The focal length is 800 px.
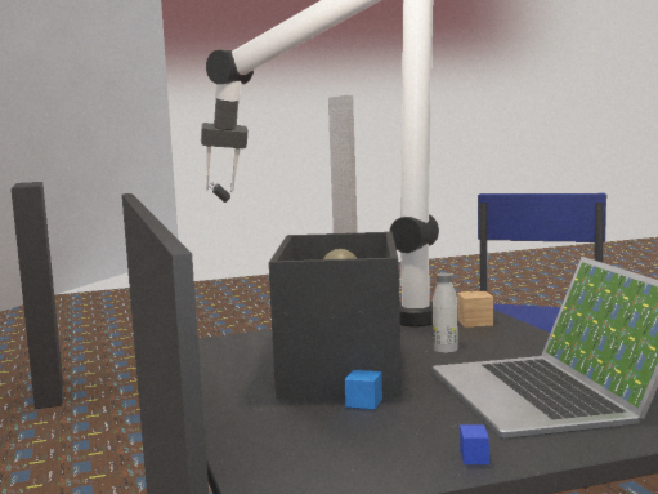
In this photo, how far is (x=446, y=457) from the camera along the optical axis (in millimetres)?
1028

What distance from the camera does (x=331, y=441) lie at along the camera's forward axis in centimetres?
109.0

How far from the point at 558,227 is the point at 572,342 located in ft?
4.77

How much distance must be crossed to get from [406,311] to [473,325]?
14.0 centimetres

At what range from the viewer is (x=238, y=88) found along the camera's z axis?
185.7cm

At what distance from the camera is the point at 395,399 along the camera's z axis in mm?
1248

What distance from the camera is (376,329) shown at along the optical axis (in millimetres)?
1245

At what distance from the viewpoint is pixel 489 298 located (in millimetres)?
1657

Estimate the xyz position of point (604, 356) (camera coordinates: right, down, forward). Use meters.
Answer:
(0.421, 0.168, 1.233)

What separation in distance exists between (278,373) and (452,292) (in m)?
0.39

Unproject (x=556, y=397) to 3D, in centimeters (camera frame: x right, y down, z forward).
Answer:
(33.8, 22.4, 119.3)

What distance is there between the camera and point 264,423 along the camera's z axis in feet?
3.82

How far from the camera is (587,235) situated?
8.807 ft

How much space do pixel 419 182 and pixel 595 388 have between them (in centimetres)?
58.9
